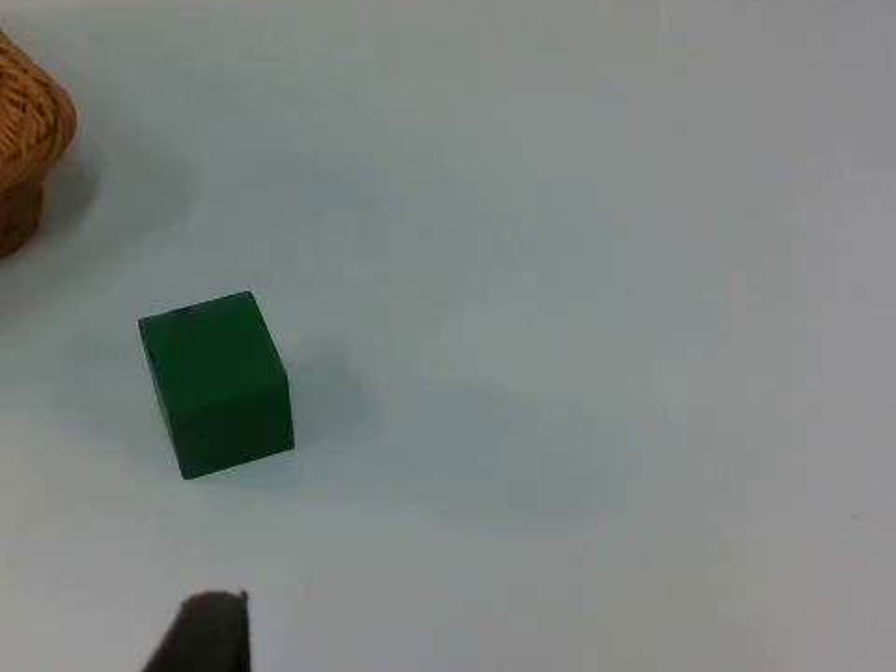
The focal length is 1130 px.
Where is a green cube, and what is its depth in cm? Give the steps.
Position in the image: (217, 368)
Edge pixels: (200, 305), (242, 461)
Size in the image = sqrt((242 - 200)**2 + (461 - 305)**2) = 162 px
Actual size ~ 6.6 cm
Depth = focal length * actual size / size in the image = 1130 * 6.6 / 162 = 46.0 cm
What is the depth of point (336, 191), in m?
0.573
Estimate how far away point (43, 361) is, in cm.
51.0
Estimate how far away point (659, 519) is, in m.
0.444
